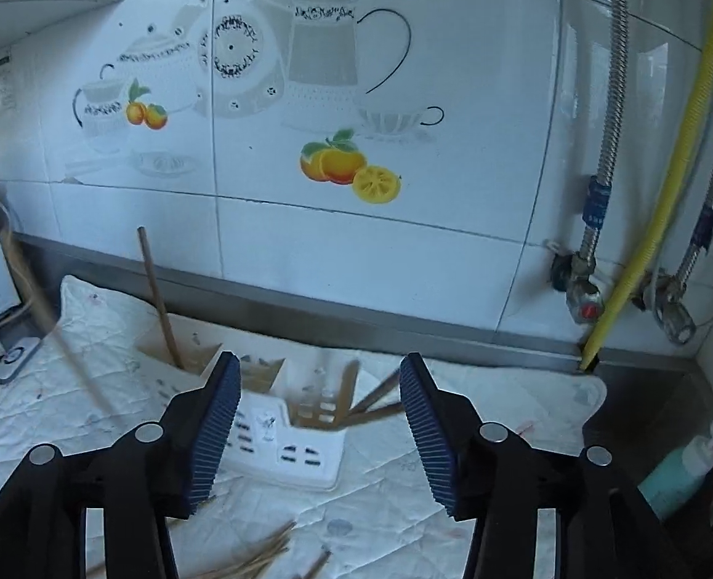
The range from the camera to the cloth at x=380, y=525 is 0.314 m.
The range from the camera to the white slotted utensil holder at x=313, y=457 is 0.310 m.
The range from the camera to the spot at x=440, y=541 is 0.299 m.
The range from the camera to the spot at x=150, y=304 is 0.459 m.
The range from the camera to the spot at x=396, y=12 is 0.262 m.
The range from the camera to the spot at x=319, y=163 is 0.350 m.
